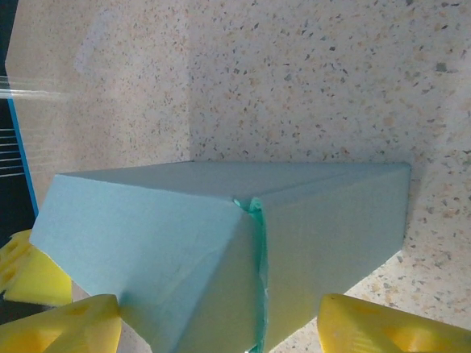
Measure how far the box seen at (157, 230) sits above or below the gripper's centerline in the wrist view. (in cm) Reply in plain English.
Seen from the wrist camera, the box seen at (157, 230) sits off the gripper axis vertically, at 2.1 cm up.

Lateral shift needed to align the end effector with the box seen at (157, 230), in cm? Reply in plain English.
The side offset from the fingertips to the box seen at (157, 230) works out to 1.8 cm left.

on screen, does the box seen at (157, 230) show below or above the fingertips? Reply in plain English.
The box seen at (157, 230) appears above the fingertips in the frame.

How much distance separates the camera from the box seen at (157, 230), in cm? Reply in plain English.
In this image, the depth of the box seen at (157, 230) is roughly 9.3 cm.

